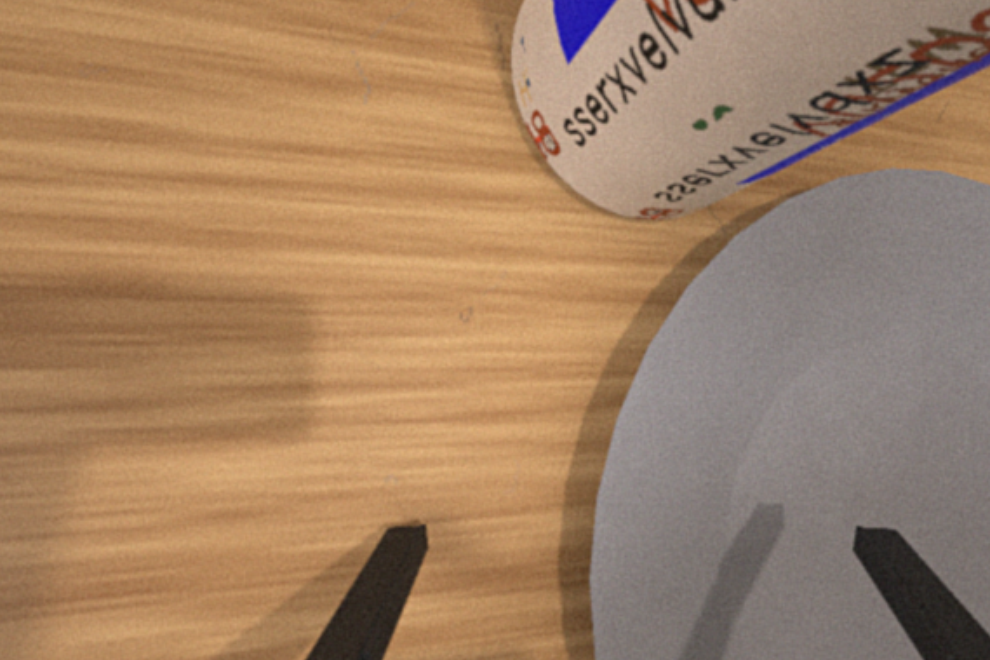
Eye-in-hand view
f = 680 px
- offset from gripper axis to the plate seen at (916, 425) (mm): 83 to the right, then 2 up
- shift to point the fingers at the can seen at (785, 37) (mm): 15 to the right, then 91 up
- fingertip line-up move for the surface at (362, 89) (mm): 60 to the left, then 89 up
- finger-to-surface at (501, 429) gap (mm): 40
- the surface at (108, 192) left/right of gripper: left
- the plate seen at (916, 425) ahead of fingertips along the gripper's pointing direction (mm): 58
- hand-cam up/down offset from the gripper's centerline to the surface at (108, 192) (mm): 70 up
